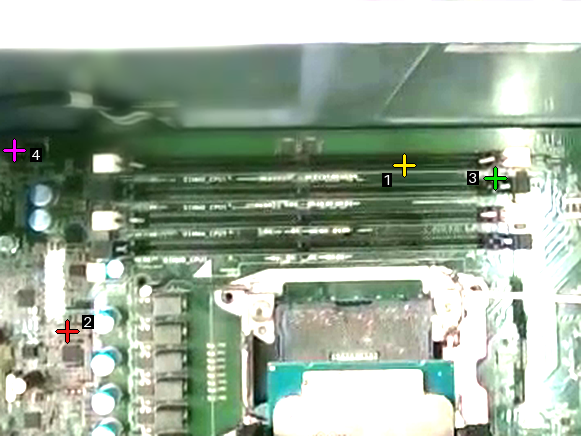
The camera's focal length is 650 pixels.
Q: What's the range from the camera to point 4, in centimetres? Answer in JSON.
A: {"value_cm": 24.6}
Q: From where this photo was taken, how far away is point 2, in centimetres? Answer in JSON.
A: {"value_cm": 24.6}
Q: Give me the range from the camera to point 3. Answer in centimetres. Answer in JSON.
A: {"value_cm": 23.9}
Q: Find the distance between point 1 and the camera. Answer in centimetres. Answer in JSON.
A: {"value_cm": 24.3}
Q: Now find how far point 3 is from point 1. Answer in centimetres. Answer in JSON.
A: {"value_cm": 3.4}
